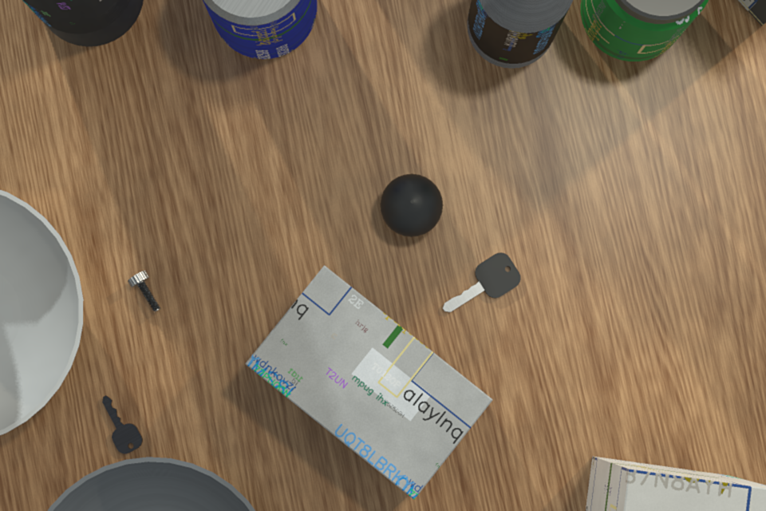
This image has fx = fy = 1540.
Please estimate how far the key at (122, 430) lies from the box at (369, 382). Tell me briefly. It comes to 0.185m.
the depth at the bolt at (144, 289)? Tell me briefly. Around 1.053m.
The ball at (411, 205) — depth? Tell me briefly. The ball at (411, 205) sits about 1.025m away.
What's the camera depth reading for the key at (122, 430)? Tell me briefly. Roughly 1.051m from the viewpoint.
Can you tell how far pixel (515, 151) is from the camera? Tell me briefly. Estimated at 1.071m.
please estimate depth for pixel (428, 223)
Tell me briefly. It's about 1.033m away.
